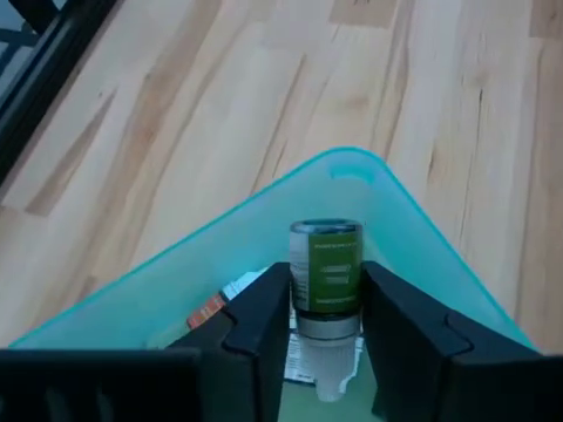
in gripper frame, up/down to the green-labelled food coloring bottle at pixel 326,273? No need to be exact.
You need 1 centimetre up.
